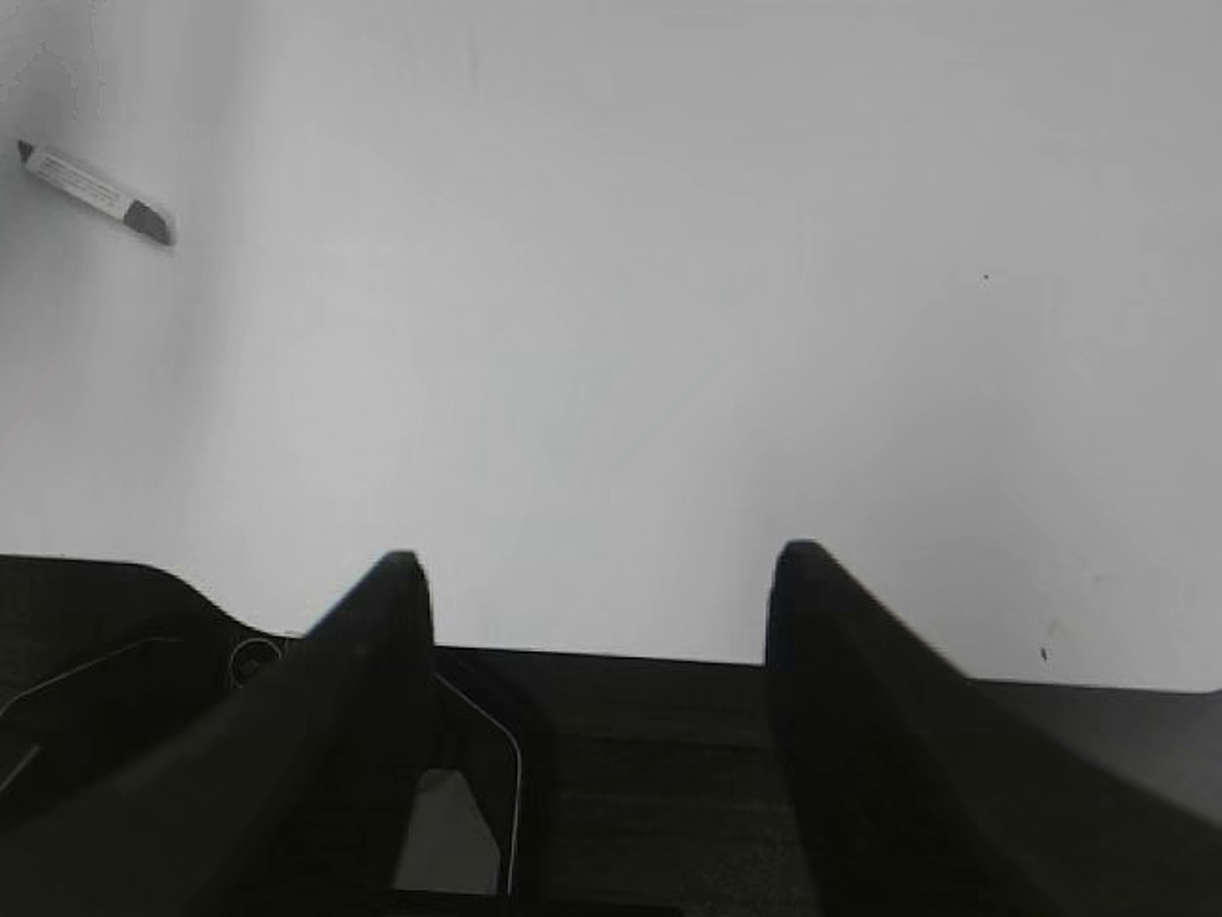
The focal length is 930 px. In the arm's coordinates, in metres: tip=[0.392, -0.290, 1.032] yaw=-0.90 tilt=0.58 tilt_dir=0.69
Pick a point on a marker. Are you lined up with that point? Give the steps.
Marker: pixel (48, 163)
Spot straight below the gripper: (601, 585)
Error right in the image ≈ -0.213 m
Error up in the image ≈ 0.165 m
Image right, in the arm's axes = (cos(yaw), sin(yaw)) = (cos(-0.90), sin(-0.90)) = (0.622, -0.783)
Image up, in the arm's axes = (-sin(yaw), cos(yaw)) = (0.783, 0.622)
Move = error right × image right + error up × image up = -0.213 × (0.622, -0.783) + 0.165 × (0.783, 0.622) = (-0.003, 0.269) m
Target = tip + move = (0.392, -0.290) + (-0.003, 0.269) = (0.389, -0.021) m
Length of the move = √((-0.003)² + 0.269²) = 0.269 m
Lined up (within 0.02 m)? 0.269 ≥ 0.02, so no
